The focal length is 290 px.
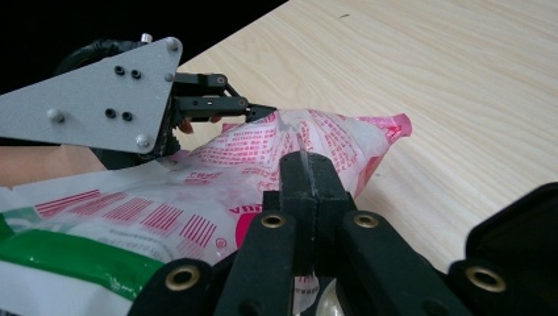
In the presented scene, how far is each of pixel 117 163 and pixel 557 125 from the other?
1.184 feet

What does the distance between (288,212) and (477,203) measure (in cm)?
22.7

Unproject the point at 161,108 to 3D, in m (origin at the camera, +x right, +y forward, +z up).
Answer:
(-0.057, 0.139, 0.024)

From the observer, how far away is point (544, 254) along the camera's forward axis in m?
0.10

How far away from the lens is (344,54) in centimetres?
37.3

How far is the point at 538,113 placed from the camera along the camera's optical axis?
267mm

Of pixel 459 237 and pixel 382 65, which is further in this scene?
pixel 382 65

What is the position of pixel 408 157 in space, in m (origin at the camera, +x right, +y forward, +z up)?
(0.125, 0.274, 0.000)

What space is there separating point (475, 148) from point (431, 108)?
2.34 inches

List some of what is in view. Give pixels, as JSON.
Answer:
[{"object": "bag", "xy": [263, 152]}]

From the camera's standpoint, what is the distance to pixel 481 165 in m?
0.25

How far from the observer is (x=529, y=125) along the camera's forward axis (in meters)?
0.26

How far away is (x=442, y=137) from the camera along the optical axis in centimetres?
27.7

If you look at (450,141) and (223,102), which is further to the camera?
(450,141)

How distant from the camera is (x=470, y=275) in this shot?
0.06 metres

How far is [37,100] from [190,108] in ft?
0.29

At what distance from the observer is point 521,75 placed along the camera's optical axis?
0.29m

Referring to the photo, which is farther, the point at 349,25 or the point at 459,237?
the point at 349,25
